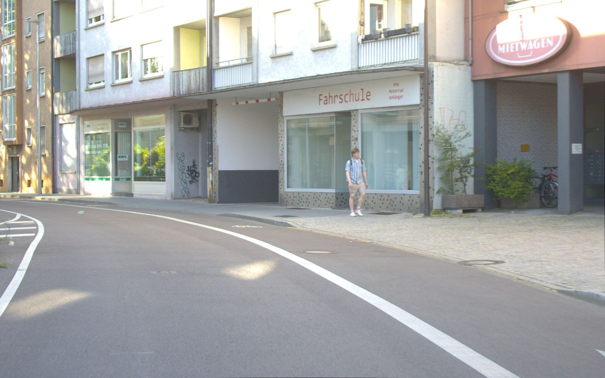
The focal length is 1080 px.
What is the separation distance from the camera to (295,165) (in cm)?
3516

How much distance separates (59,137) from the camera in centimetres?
5448

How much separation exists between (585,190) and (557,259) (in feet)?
29.6

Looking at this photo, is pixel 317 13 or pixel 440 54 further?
pixel 317 13

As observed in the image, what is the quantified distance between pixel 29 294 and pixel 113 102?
119 ft

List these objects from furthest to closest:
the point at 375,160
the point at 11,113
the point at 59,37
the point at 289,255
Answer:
the point at 11,113 > the point at 59,37 > the point at 375,160 > the point at 289,255

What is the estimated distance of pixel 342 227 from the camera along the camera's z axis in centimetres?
2576

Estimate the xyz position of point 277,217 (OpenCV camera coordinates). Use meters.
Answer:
(-0.64, 0.90, 29.85)

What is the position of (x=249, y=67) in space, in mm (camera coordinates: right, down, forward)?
(-1793, -4094, 37774)

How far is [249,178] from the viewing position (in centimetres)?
3964

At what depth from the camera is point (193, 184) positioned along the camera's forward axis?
42.5m

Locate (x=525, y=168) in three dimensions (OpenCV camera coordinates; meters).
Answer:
(5.94, -0.44, 28.53)

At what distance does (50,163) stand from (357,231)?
3254cm

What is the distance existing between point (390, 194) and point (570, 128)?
611cm

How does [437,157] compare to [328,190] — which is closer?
[437,157]

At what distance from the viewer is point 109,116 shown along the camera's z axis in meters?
49.1

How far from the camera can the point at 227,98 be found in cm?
3918

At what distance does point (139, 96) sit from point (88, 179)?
28.7 feet

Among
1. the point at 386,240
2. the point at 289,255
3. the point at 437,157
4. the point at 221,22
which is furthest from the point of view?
the point at 221,22

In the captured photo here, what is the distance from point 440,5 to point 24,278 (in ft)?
56.9

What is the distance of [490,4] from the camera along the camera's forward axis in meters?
29.0

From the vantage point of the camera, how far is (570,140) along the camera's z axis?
26.8m

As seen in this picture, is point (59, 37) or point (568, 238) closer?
point (568, 238)
